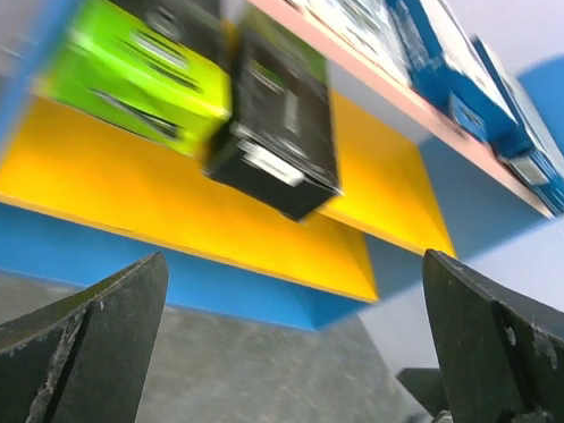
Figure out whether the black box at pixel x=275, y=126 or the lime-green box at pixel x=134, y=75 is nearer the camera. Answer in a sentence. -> The lime-green box is closest.
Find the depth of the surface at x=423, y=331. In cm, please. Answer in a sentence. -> The camera is 77.0 centimetres from the surface at x=423, y=331.
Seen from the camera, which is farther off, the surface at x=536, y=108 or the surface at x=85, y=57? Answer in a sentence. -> It's the surface at x=536, y=108.
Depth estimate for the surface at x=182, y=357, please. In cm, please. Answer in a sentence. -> The surface at x=182, y=357 sits about 55.3 centimetres away.
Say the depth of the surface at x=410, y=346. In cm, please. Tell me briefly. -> About 78.9 centimetres from the camera.
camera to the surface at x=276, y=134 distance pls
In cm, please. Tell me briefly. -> Somewhere near 32.5 centimetres.
